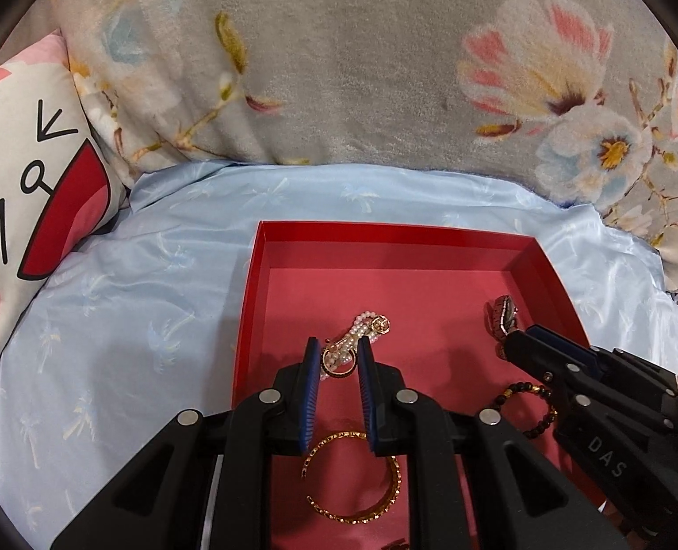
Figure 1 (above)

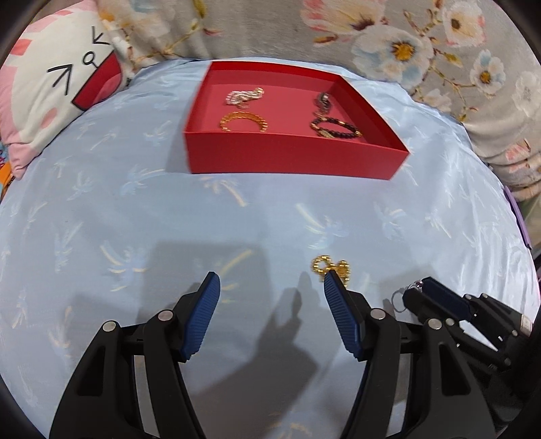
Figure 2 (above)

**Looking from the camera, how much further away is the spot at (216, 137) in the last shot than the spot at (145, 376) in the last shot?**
2.7 inches

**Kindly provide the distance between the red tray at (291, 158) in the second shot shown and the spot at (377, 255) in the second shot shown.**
4.8 inches

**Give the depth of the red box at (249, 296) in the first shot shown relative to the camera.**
5.7 inches

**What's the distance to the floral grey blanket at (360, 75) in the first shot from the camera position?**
8.2 inches

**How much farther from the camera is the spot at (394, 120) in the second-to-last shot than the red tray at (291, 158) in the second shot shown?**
2.4 inches

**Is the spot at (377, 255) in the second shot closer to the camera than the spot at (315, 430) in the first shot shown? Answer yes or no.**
no

